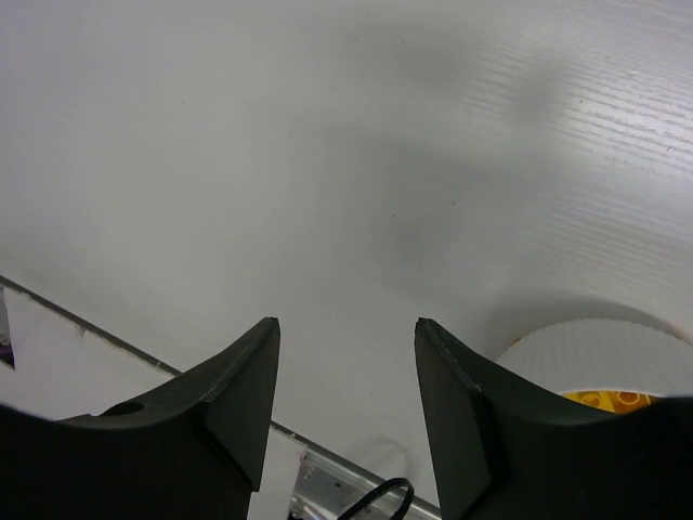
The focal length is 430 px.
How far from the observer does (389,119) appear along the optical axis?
0.906 feet

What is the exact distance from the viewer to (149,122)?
0.348 m

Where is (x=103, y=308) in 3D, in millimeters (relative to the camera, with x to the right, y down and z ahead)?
(-269, 46, 453)

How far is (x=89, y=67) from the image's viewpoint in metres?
0.352

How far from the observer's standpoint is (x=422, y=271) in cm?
30.4

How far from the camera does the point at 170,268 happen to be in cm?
39.5

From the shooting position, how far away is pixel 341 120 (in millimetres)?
288

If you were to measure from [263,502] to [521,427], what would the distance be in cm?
47.7

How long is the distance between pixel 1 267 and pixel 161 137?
0.319 meters

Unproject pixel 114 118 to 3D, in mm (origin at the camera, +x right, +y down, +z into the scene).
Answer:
(-205, -125, 360)

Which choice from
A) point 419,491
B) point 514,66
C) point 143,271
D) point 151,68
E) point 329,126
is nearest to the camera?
point 514,66

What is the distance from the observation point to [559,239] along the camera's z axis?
0.263 metres

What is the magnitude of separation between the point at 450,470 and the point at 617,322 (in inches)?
7.76

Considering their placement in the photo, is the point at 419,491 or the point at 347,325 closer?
the point at 347,325

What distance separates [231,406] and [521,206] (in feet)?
0.750

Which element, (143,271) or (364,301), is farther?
(143,271)

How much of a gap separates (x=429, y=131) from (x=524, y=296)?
125 mm

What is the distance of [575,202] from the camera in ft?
0.827

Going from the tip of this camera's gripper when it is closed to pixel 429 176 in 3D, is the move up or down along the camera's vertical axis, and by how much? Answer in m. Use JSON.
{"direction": "up", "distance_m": 0.080}

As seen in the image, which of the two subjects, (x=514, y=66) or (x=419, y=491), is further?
(x=419, y=491)

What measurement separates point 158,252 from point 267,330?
12.24 inches

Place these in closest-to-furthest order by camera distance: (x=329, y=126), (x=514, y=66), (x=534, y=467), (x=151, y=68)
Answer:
1. (x=534, y=467)
2. (x=514, y=66)
3. (x=329, y=126)
4. (x=151, y=68)

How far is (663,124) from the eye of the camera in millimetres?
224

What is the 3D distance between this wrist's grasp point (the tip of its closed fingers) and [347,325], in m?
0.196

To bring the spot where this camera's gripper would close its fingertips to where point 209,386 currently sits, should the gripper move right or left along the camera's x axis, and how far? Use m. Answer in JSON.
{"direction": "left", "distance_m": 0.027}

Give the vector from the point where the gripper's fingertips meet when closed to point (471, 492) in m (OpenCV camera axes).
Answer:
(0.025, 0.022, -0.067)

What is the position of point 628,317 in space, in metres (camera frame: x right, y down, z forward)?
(0.171, 0.033, 0.263)
